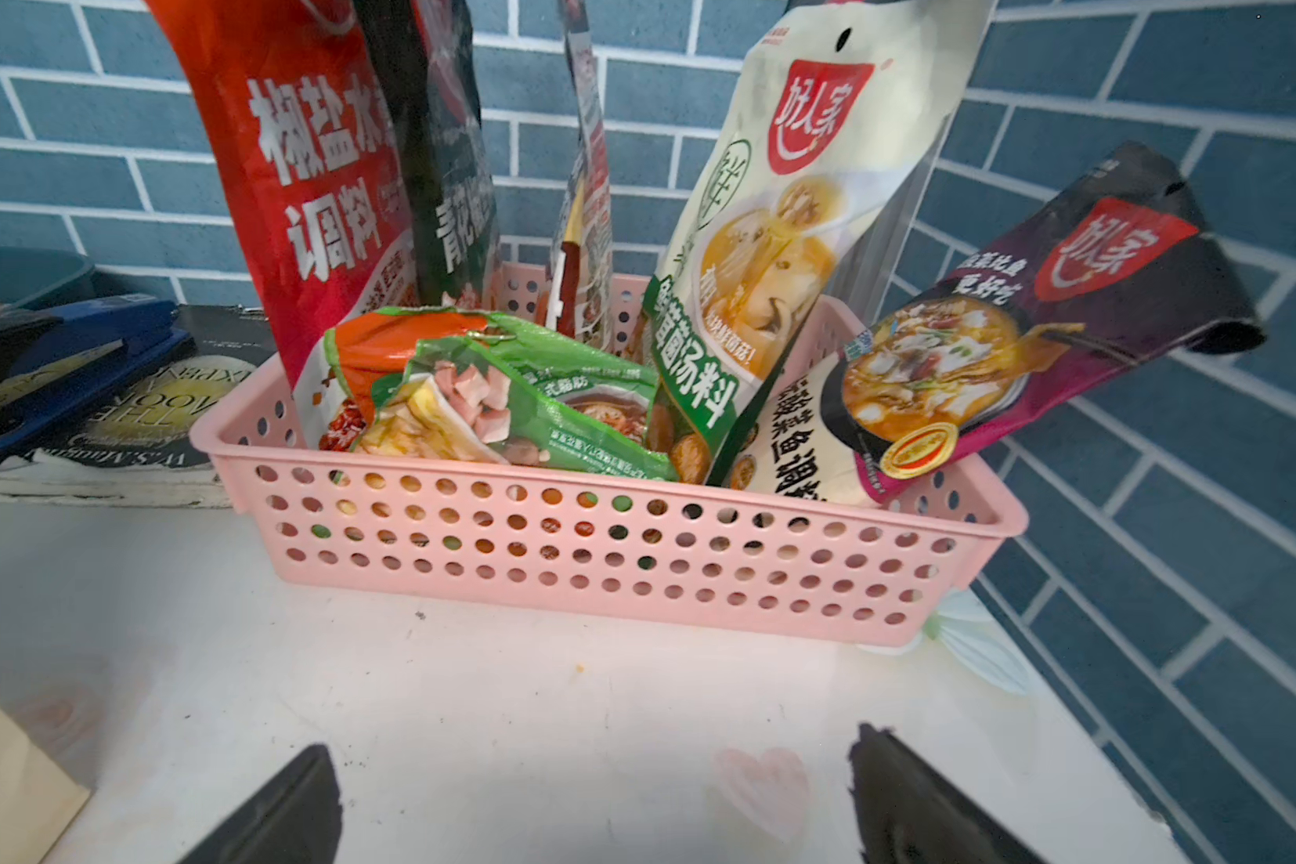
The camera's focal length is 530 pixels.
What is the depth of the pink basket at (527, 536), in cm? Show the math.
Actual span ≈ 31.9 cm
Edges: (212, 459), (980, 569)
Span in the image = sqrt((980 - 212)^2 + (569 - 459)^2) = 776 px
Depth = focal length * actual span / span in the image = 530 * 31.9 / 776 = 21.8 cm
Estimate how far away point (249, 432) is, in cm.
23.4
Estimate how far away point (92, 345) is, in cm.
33.0
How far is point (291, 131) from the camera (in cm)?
19.3
